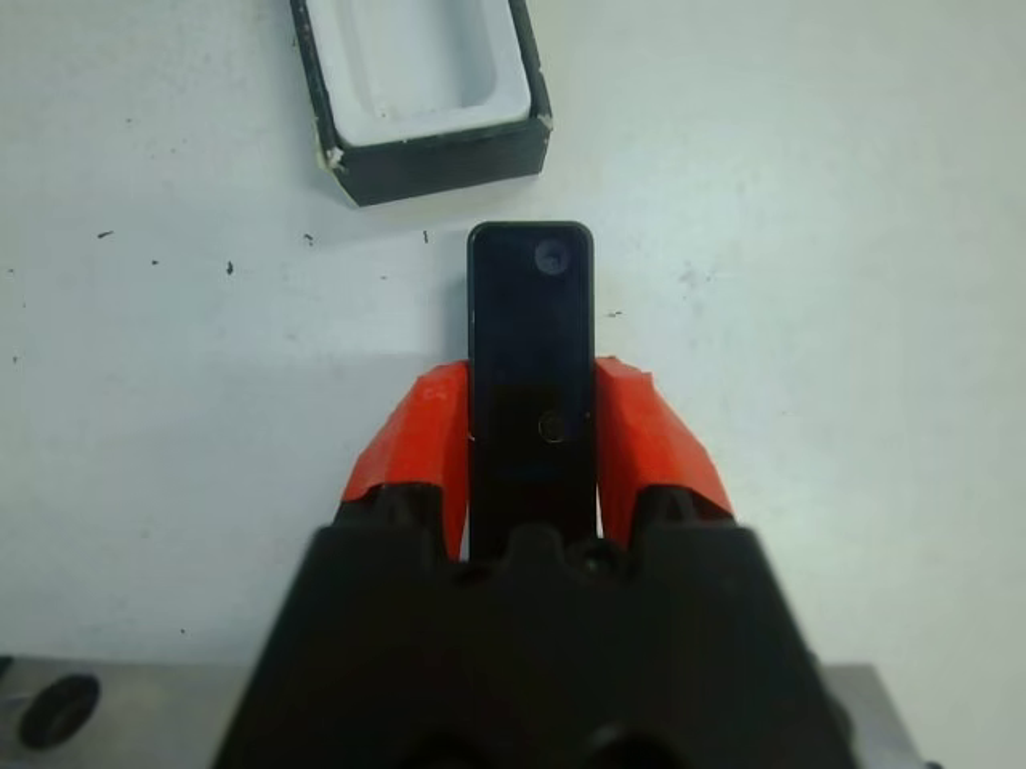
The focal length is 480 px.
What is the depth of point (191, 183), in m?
0.113
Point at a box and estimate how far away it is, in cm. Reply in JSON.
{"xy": [420, 88], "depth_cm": 11.6}
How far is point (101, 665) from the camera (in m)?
0.109
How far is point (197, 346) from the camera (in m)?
0.113
